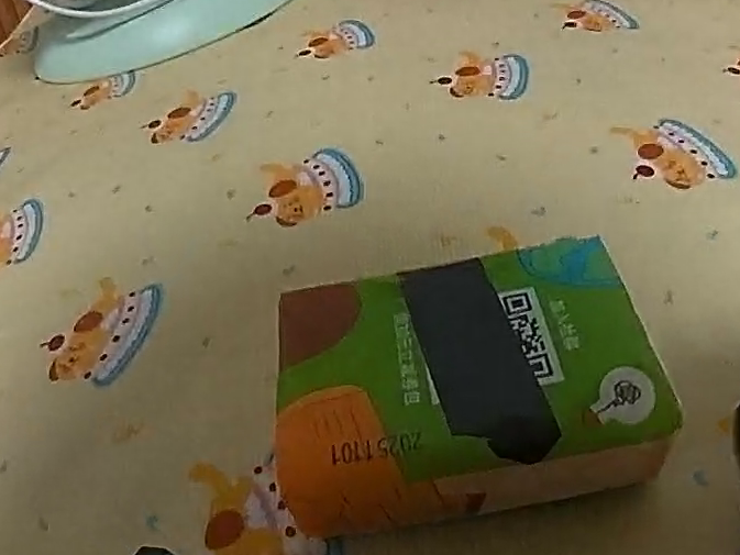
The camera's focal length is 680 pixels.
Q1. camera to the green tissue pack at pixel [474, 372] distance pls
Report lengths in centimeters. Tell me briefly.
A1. The z-distance from the camera to the green tissue pack at pixel [474, 372] is 12.3 centimeters.

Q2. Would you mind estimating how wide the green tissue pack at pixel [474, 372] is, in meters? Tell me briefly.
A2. The green tissue pack at pixel [474, 372] is approximately 0.070 meters in width.

